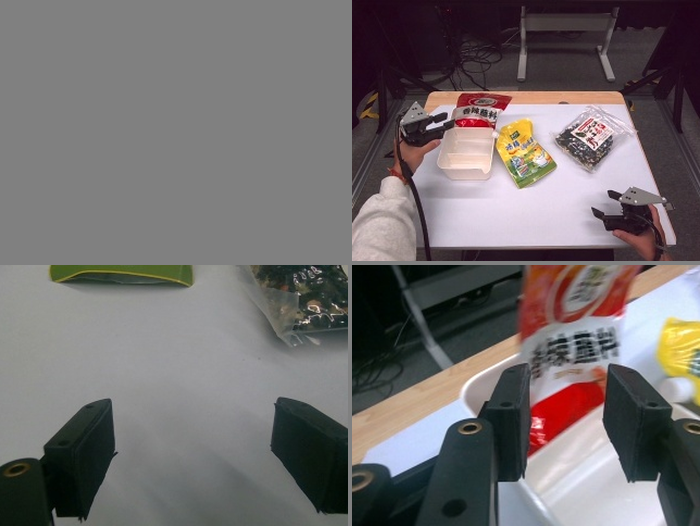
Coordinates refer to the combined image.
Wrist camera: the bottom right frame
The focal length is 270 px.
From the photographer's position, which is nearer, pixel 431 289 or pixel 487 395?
pixel 487 395

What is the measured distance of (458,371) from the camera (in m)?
0.405

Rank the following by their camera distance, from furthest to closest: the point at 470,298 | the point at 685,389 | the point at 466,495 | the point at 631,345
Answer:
the point at 470,298 → the point at 631,345 → the point at 685,389 → the point at 466,495

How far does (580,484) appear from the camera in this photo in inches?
8.78

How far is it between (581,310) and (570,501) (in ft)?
0.500

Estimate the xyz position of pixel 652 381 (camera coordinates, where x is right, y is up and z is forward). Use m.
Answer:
(0.150, 0.018, 0.302)

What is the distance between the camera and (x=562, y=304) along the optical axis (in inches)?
6.86

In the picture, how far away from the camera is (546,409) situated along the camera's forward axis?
200 millimetres

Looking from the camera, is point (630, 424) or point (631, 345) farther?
point (631, 345)

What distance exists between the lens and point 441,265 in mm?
1607

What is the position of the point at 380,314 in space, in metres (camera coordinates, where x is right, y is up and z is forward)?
(-0.806, 0.452, 1.569)

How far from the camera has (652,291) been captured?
46.0 cm

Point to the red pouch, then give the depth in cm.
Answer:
(574, 301), 18.3 cm

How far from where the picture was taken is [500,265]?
67.96 inches

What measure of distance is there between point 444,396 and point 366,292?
4.615ft

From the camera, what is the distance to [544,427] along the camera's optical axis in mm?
192

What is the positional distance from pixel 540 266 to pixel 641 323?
0.320 metres

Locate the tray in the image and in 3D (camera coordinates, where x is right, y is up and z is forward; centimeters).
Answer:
(599, 495), at (6.0, -8.3, 21.3)

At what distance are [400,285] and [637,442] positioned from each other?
5.237 ft
